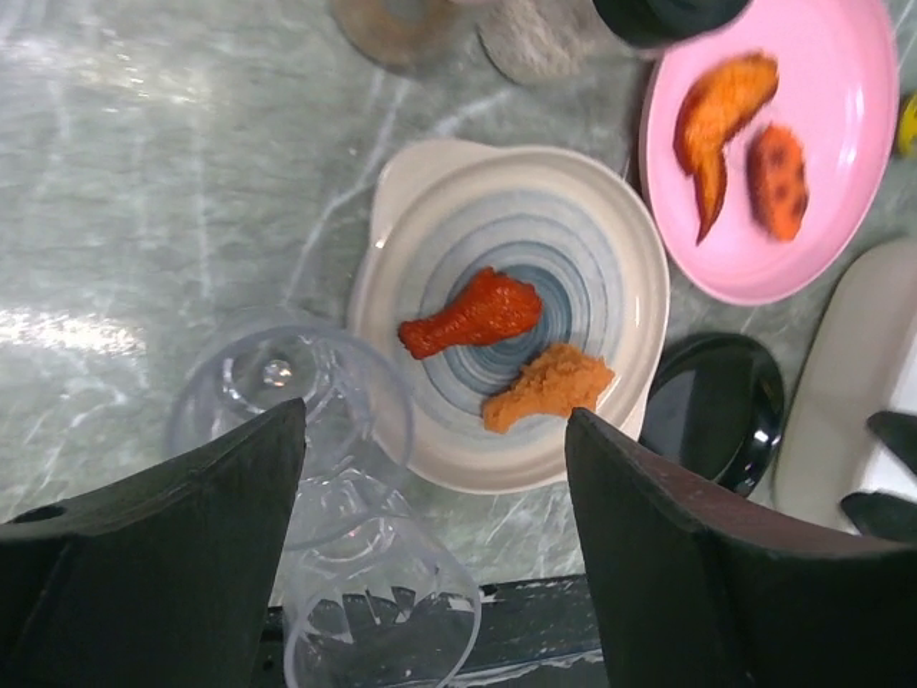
Pushing the pink plate @ (833, 46) from its left side in the image, would it travel toward the edge or the middle of the photo? the edge
Someone directly behind the camera, looking where it looks, wants to face the pink plate @ (833, 46). Should they turn left or right? right
